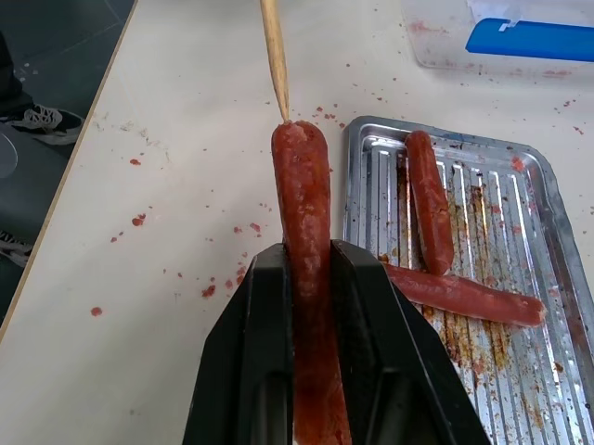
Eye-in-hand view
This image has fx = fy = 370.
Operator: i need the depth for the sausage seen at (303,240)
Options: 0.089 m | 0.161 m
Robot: 0.089 m
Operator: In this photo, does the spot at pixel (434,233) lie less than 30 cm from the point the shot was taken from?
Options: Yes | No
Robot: Yes
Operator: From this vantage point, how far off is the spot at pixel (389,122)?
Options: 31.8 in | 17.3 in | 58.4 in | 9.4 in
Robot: 9.4 in
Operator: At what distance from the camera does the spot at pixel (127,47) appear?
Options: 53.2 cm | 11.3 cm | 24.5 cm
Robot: 24.5 cm
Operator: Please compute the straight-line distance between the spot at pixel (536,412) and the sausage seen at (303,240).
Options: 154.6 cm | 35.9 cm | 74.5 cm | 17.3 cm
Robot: 17.3 cm
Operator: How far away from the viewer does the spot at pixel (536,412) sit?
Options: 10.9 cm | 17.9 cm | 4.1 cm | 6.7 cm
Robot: 17.9 cm
